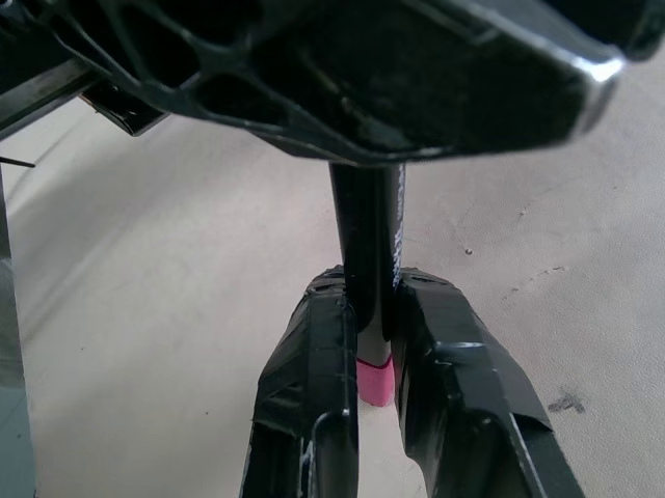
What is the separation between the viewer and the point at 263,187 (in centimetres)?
18.6

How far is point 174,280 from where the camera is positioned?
0.185 meters

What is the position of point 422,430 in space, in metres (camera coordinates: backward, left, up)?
(-0.064, -0.015, -0.029)

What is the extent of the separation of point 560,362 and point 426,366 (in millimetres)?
72

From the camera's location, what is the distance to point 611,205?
12.5 centimetres

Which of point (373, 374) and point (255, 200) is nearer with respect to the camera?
point (373, 374)

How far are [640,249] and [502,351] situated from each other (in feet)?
0.275

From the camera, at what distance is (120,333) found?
18.5 centimetres

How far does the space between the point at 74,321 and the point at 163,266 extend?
5.7 cm

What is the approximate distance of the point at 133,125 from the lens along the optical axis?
89 mm

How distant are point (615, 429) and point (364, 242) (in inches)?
3.46

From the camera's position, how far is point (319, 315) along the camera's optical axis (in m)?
0.073

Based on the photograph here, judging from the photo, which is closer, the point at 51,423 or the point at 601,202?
the point at 601,202

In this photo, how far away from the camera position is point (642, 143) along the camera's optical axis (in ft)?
0.422

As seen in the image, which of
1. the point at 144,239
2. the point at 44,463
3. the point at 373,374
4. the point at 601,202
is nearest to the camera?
the point at 373,374

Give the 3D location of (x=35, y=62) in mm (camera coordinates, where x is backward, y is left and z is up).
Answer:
(-72, 52, 33)

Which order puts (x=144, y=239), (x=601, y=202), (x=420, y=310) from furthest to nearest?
(x=144, y=239) → (x=601, y=202) → (x=420, y=310)

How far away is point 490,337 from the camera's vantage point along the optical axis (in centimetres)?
6.7

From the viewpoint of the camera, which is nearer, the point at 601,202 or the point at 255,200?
the point at 601,202

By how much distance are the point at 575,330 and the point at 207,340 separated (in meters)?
0.128

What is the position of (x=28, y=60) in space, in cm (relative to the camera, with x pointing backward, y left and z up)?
(-7.3, 5.4, 3.4)

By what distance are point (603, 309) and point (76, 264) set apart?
0.238 m

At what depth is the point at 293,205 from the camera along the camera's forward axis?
174 millimetres
